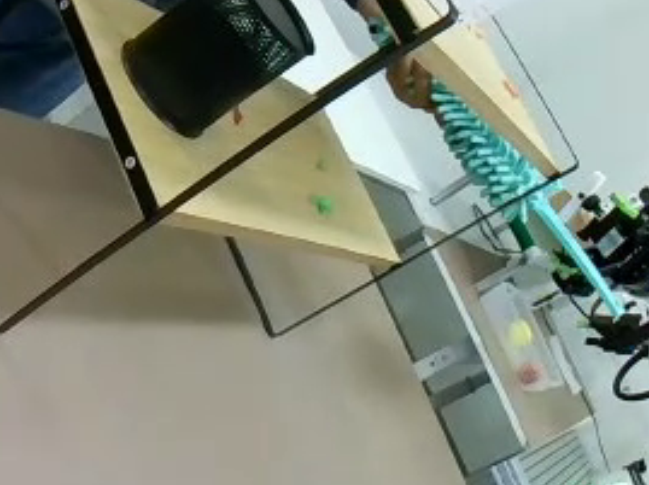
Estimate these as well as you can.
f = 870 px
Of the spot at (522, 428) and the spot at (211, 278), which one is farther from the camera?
It's the spot at (522, 428).
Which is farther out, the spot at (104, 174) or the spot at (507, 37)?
The spot at (507, 37) is further away.
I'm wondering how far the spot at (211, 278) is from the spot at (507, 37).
Best guess: 3.56 meters.
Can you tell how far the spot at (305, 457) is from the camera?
The spot at (305, 457) sits about 0.86 meters away.
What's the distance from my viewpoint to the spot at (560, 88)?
Its depth is about 4.34 meters.
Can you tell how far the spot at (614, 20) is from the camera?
Looks like 4.25 meters.
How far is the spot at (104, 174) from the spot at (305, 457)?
0.35 meters
